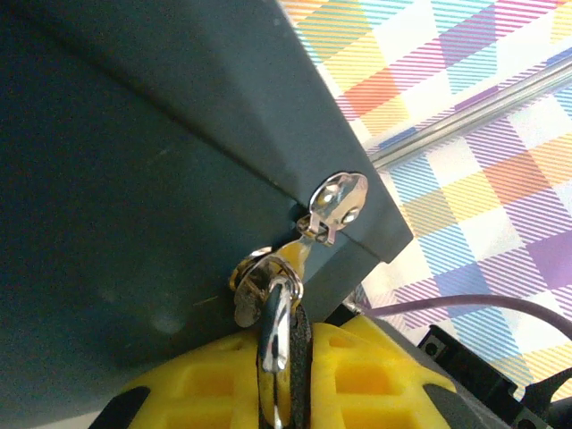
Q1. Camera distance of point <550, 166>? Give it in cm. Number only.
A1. 67.6

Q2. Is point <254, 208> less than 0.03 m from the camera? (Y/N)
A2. N

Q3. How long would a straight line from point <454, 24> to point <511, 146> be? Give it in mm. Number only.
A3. 305

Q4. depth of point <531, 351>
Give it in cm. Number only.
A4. 60.8

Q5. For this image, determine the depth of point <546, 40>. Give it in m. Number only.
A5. 0.636

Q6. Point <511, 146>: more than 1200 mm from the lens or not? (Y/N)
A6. N

